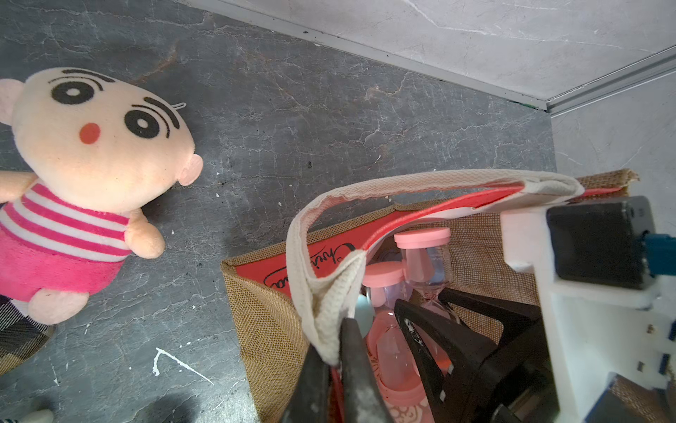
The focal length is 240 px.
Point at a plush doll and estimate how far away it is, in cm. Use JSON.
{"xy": [83, 184], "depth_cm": 17.2}
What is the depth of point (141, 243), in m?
0.204
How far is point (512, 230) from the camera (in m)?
0.113
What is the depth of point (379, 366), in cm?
20.7
